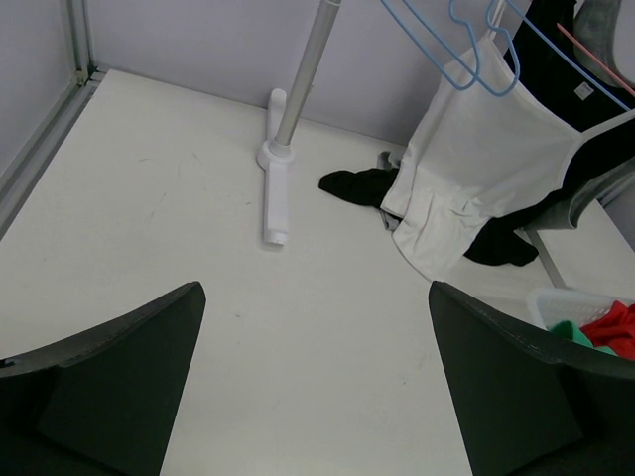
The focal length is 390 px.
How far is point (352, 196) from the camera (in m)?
0.640
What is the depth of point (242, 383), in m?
0.406
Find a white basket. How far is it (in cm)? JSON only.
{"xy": [552, 306], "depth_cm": 50.0}
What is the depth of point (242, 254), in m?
0.509
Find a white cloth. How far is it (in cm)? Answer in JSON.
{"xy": [486, 156], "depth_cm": 63.6}
